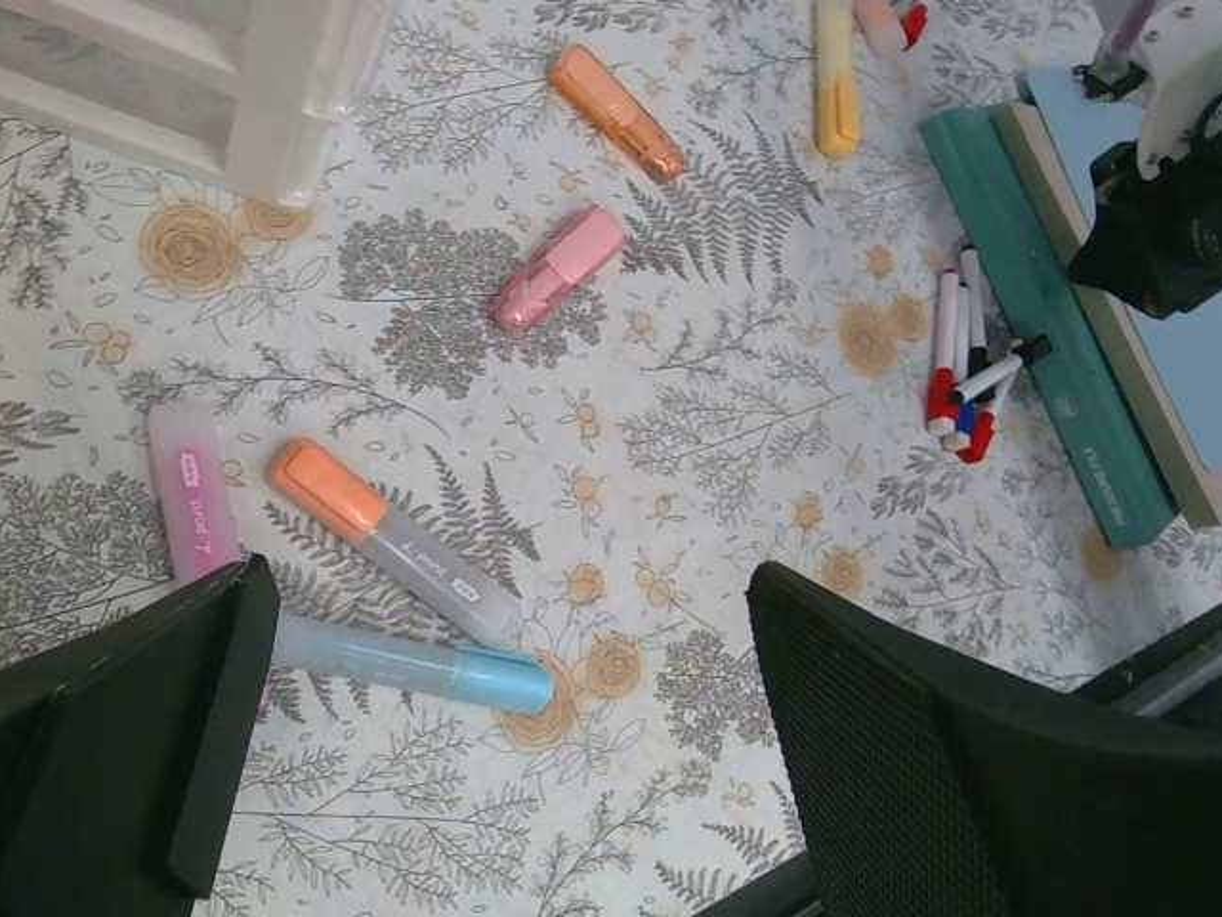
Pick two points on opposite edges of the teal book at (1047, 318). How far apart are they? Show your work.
Physical size ≈ 30.5 cm
Endpoints: (952, 110), (1149, 541)
Size in the image = √((1149 − 952)² + (541 − 110)²) = 474 px
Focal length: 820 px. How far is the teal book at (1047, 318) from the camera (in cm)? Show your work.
Distance = focal length × physical size / size in the image = 820 × 30.5 / 474 = 52.8 cm
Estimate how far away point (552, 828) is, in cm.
34.6
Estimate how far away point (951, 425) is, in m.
0.48
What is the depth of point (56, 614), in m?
0.29
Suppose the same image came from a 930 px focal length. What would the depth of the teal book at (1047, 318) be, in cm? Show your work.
Distance = focal length × physical size / size in the image = 930 × 30.5 / 474 = 59.8 cm
